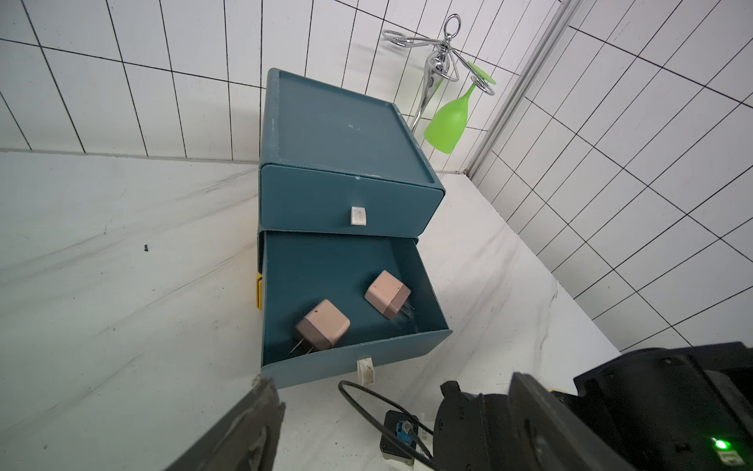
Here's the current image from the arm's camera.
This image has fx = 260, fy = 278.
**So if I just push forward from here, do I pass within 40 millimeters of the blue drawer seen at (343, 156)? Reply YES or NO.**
NO.

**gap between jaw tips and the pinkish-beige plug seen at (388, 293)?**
244 millimeters.

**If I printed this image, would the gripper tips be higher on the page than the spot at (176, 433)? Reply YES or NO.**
YES.

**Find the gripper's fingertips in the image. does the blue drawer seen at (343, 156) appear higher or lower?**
Higher.

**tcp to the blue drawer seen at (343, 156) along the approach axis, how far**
213 millimeters.

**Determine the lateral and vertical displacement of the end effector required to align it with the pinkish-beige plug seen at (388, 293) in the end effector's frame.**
2 millimeters right, then 126 millimeters down.

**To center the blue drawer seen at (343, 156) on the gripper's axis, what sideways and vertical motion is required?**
44 millimeters left, then 34 millimeters up.

